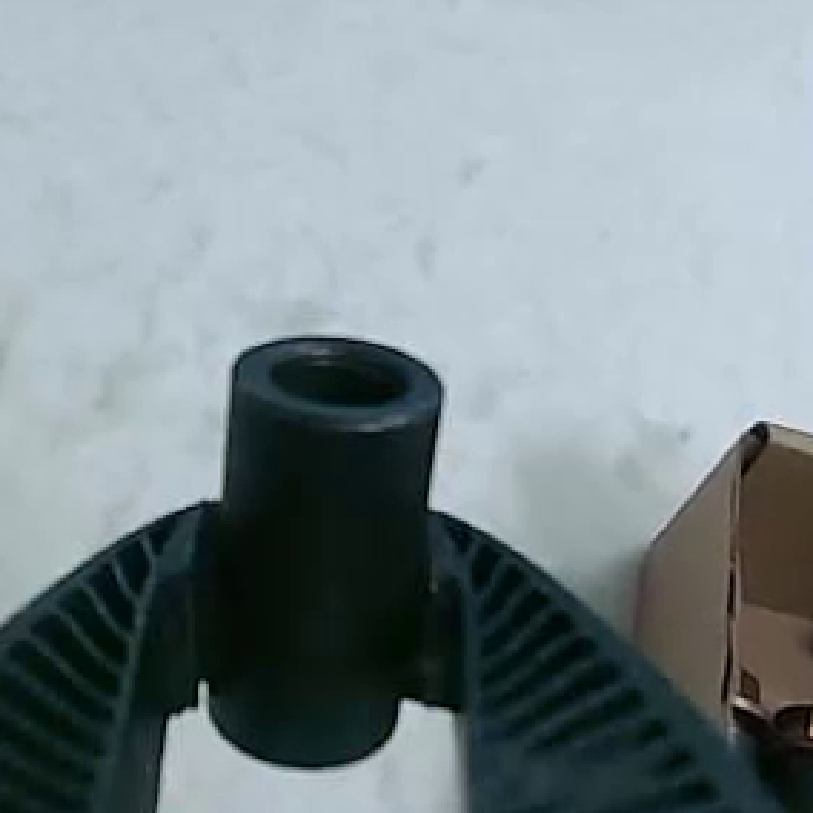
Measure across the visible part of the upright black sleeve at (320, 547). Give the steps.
True span ≈ 4.4 cm
Opposite edges: (308, 340), (333, 766)
Span in the image = √((333 - 308)² + (766 - 340)²) = 427 px
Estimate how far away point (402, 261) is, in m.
0.30
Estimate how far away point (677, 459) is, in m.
0.28
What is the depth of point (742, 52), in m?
0.37
